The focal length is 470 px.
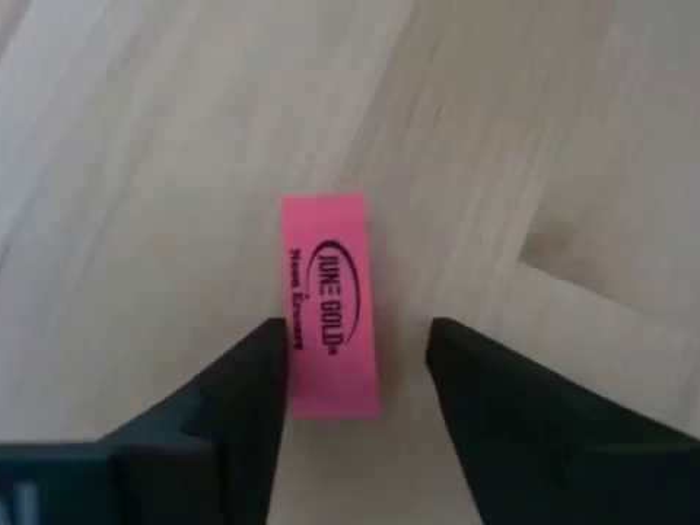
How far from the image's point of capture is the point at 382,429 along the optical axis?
0.318 ft

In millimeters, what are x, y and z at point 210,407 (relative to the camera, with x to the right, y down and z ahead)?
(-19, 20, 63)

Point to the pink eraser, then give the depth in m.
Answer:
(325,299), 0.095 m

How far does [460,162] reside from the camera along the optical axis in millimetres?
103

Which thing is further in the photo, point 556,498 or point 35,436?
point 35,436

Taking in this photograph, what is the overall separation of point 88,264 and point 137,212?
16 mm

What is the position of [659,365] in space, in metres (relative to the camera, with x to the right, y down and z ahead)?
(0.063, 0.021, 0.099)

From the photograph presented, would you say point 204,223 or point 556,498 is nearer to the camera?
point 556,498

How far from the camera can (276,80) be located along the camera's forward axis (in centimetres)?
10.4

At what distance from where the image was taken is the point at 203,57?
104mm

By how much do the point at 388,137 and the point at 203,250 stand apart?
0.047 m

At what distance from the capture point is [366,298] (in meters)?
0.094

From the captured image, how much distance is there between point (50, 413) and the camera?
3.77 inches

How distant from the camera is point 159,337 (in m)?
0.098

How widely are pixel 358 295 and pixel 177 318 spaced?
0.128 feet

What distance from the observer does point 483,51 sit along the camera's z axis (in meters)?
0.105
